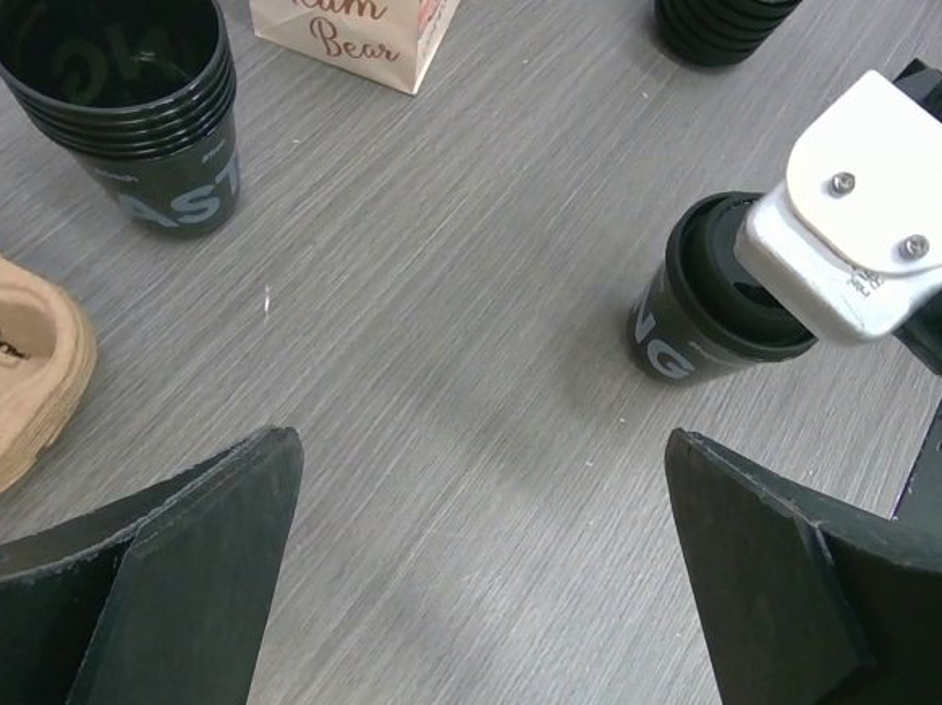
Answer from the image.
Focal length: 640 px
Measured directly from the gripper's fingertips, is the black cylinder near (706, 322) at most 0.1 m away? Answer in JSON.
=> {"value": false}
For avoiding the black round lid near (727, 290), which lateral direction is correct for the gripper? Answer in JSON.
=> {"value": "left"}
